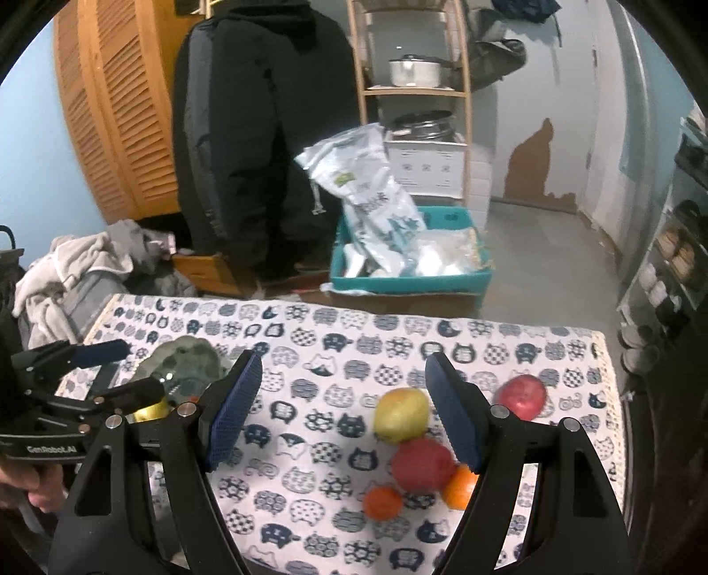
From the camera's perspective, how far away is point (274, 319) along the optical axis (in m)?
0.461

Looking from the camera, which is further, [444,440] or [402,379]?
[402,379]

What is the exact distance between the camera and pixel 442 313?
1.933 feet

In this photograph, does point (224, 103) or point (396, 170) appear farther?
point (396, 170)

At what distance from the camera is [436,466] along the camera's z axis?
0.229m

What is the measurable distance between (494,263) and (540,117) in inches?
36.56

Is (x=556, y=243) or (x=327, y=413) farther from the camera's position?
(x=556, y=243)

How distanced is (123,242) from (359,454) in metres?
0.977

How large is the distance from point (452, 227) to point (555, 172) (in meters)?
1.177

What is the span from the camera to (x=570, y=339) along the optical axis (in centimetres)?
32.3

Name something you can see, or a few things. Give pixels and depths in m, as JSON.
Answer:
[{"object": "red round fruit", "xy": [423, 465], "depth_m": 0.233}, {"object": "yellow-green apple", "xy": [402, 415], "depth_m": 0.285}]

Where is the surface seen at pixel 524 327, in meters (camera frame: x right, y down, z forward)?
(0.296, 0.066, 0.370)

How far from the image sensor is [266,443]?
310 mm

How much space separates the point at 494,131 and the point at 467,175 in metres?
0.403

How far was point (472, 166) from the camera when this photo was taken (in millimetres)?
922

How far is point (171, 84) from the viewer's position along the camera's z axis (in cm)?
49.0

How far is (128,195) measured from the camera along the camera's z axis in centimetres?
79.8

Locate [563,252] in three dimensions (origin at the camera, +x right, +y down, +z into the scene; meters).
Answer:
(1.104, -0.170, 1.027)
